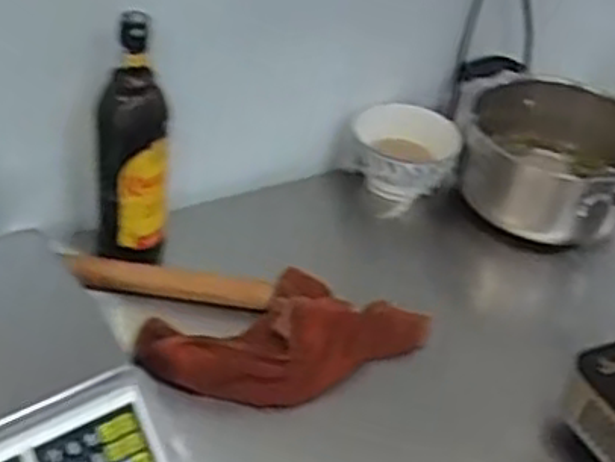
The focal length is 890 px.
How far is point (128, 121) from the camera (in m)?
0.867
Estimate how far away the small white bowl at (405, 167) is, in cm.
115.5
